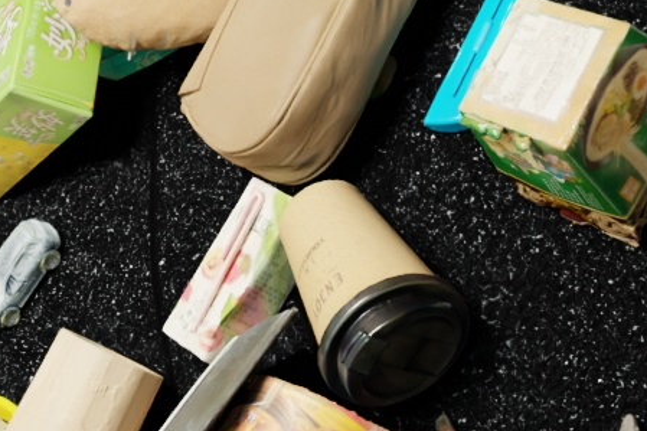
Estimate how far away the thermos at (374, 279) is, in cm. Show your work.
Edge pixels: (280, 216), (440, 379)
Physical size parallel to the image plane ≈ 13.7 cm
Size in pixels = √((440 - 280)² + (379 - 216)²) = 228 px
Focal length ≈ 1320 px
Distance = focal length · physical size / size in pixels = 1320 · 13.7 / 228 = 79.3 cm
